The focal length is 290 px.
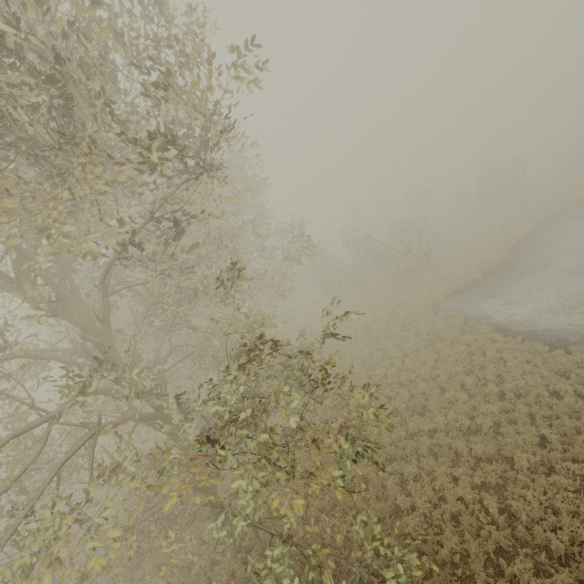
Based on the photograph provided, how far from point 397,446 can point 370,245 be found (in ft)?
64.5

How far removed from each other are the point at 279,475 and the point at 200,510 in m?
11.5

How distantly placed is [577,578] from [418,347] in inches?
438

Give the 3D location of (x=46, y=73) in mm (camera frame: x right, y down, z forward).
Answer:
(-3142, -2792, 3730)

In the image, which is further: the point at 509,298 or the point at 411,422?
the point at 509,298

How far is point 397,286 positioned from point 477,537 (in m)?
20.1

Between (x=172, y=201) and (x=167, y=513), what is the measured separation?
501 inches

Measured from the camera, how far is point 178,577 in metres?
11.2

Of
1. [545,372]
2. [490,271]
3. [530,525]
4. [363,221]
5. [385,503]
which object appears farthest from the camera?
[363,221]

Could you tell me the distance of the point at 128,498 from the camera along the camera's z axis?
12.1 m

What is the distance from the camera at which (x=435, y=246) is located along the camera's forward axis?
29.8 meters

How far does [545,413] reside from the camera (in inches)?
441

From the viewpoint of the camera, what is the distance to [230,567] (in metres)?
10.6

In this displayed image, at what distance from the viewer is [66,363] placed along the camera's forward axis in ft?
26.0

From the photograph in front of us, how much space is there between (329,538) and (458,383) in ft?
28.9

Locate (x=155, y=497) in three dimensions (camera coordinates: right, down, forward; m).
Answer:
(-5.28, 7.96, 11.30)

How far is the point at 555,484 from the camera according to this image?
30.1 feet

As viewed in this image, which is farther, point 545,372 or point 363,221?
point 363,221

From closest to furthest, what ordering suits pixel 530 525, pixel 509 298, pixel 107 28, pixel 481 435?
pixel 107 28
pixel 530 525
pixel 481 435
pixel 509 298

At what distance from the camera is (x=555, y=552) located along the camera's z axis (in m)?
7.79

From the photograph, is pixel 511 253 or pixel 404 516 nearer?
pixel 404 516

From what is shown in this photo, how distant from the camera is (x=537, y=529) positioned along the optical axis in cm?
803

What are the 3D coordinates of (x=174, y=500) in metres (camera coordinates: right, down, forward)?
(-1.96, 3.49, 4.89)
